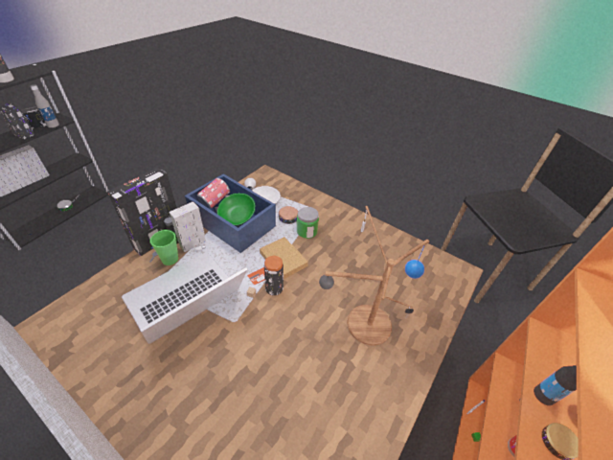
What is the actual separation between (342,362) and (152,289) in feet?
2.190

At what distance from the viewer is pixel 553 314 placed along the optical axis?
3.856 feet

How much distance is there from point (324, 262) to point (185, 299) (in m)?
0.508

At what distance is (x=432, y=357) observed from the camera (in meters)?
1.031

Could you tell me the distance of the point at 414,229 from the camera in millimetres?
2371

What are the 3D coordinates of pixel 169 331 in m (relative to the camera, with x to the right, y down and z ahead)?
(-0.421, 0.309, 1.035)

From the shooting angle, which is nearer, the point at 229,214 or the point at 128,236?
the point at 128,236

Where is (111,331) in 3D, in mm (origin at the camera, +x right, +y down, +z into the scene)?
(-600, 311, 1041)

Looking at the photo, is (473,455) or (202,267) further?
(473,455)

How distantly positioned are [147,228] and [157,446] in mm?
692

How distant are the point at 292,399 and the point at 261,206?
72.9 centimetres

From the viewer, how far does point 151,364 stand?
3.195 feet

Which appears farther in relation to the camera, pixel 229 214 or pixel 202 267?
pixel 229 214

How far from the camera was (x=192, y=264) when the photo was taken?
4.013 ft

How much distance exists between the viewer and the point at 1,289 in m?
1.857

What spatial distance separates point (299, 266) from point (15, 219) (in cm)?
216.6

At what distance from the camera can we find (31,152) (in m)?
1.985

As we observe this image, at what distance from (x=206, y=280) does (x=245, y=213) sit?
0.308 metres

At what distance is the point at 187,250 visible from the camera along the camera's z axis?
1.282m

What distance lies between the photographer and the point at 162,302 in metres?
1.105

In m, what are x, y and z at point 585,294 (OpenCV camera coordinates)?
(0.795, 0.184, 0.962)
